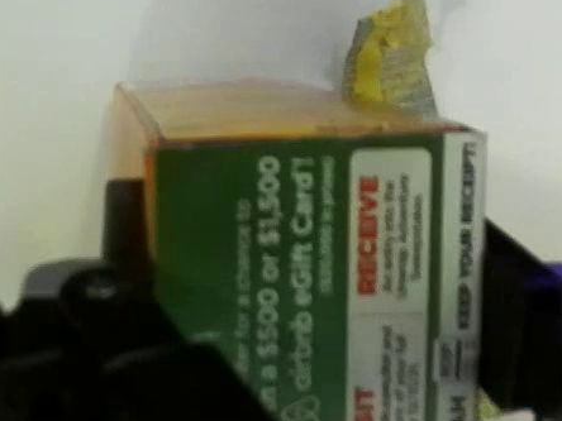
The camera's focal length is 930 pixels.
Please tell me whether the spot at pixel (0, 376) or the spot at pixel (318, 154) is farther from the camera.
My answer is the spot at pixel (318, 154).

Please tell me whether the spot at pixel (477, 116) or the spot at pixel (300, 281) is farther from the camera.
My answer is the spot at pixel (477, 116).

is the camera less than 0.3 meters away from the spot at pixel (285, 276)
yep

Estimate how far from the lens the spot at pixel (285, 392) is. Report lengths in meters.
About 0.143 meters.

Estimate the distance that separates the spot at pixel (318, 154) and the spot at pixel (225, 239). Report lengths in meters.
I get 0.018 meters.

